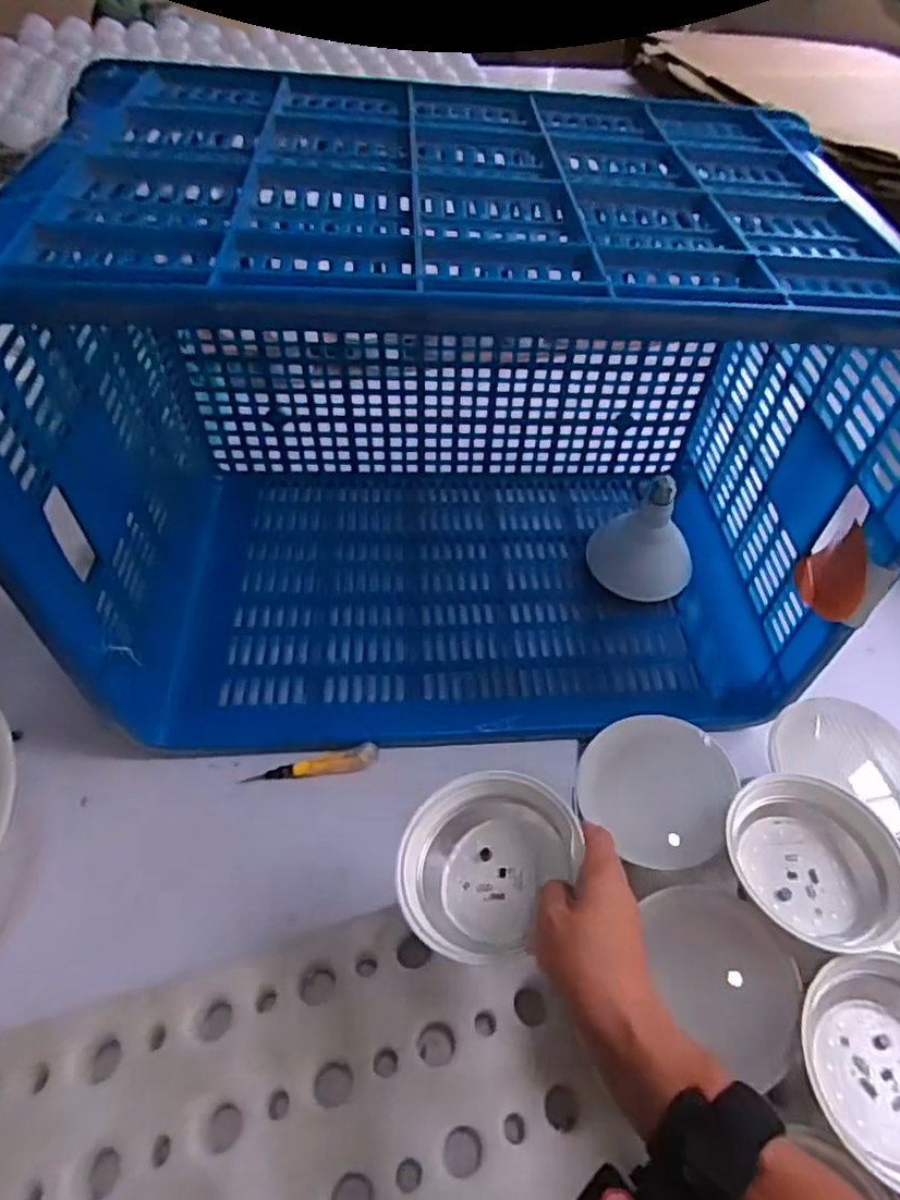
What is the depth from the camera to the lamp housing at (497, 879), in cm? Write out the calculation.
Opposite edges: (489, 771), (489, 963)
Physical size parallel to the image plane ≈ 12.2 cm
Apparent size = 963 - 771 = 192 px
Focal length ≈ 680 px
Distance = focal length * physical size / apparent size = 680 * 12.2 / 192 = 43.2 cm
